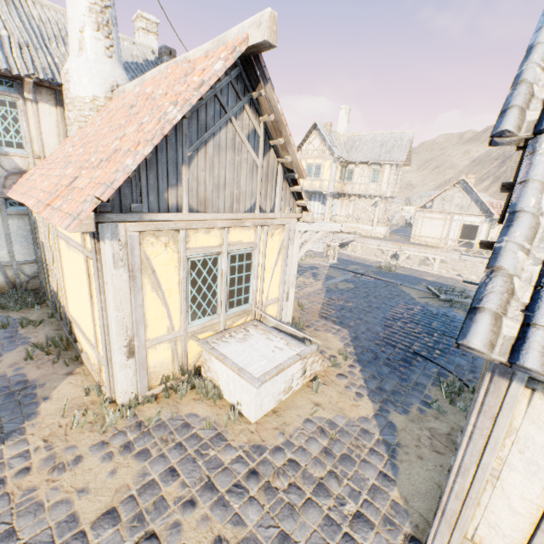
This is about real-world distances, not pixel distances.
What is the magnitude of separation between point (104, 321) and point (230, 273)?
7.42ft

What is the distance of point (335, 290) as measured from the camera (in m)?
10.9

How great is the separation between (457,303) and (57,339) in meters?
12.5

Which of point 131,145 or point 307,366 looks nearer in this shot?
point 131,145

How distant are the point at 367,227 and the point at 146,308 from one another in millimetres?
26851

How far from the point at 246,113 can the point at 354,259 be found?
13.2 meters

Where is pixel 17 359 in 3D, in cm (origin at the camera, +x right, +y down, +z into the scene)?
(-502, 173, 536)

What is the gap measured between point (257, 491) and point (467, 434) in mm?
2500

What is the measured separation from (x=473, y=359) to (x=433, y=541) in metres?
5.22

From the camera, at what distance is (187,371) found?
16.9 ft

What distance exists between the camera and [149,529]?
2918mm

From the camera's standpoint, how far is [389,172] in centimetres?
2541

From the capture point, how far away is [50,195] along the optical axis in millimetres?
4207

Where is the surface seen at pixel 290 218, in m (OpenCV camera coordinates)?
(0.42, -1.24, 6.27)

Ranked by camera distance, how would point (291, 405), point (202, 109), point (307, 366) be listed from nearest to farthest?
point (202, 109) < point (291, 405) < point (307, 366)

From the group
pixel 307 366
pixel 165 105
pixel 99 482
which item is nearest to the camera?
pixel 99 482

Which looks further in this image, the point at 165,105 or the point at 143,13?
the point at 143,13

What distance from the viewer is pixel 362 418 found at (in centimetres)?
461

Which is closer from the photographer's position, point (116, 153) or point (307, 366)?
point (116, 153)

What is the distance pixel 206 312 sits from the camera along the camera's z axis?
5176mm

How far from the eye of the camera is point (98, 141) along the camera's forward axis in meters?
5.07

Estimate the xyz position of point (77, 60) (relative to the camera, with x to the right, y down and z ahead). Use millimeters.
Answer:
(-5018, -5457, 7027)

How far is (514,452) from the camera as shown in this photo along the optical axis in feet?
7.00
